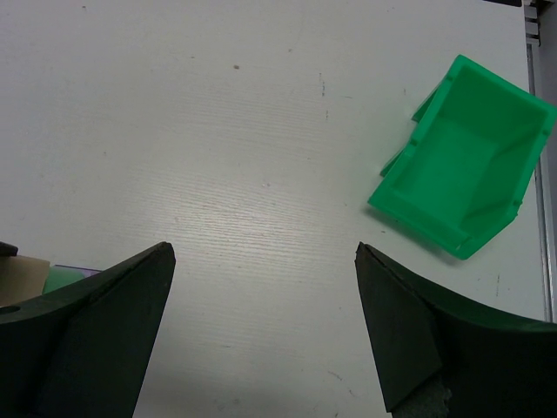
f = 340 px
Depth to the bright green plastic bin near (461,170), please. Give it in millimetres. 413 millimetres.
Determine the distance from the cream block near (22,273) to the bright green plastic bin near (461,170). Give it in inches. 17.4 inches.
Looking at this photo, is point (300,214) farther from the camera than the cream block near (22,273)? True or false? True.
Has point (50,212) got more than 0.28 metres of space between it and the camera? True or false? True.
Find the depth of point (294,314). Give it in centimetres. 35.8 centimetres.
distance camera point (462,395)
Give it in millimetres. 67 millimetres.
